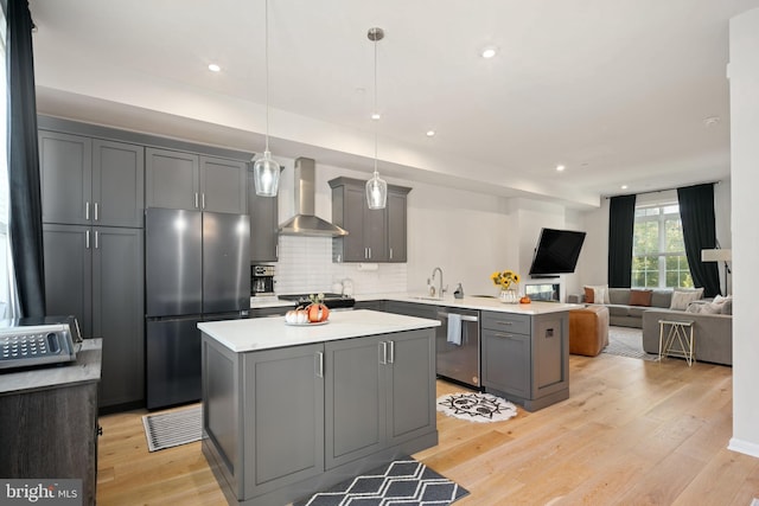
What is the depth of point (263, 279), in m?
4.62
